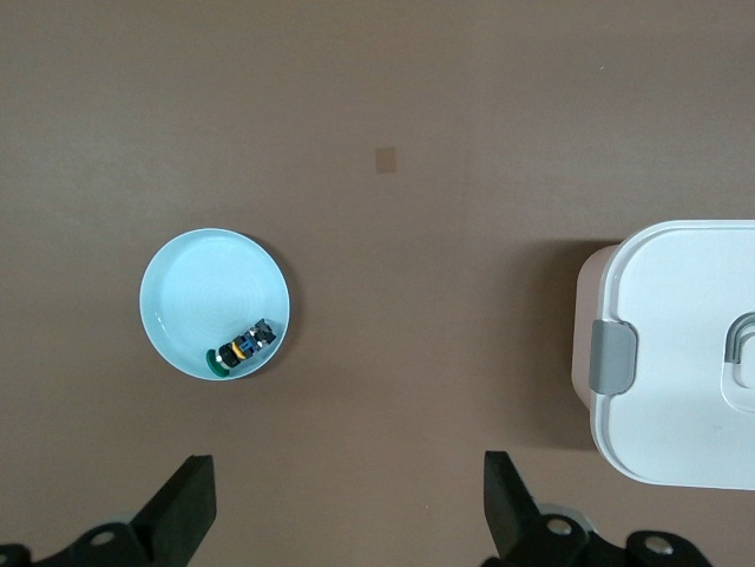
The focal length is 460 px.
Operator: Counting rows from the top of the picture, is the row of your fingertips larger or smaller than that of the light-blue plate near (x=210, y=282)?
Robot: larger
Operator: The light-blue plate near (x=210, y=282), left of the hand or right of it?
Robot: left
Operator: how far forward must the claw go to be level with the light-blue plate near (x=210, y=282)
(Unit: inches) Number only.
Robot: 15.7
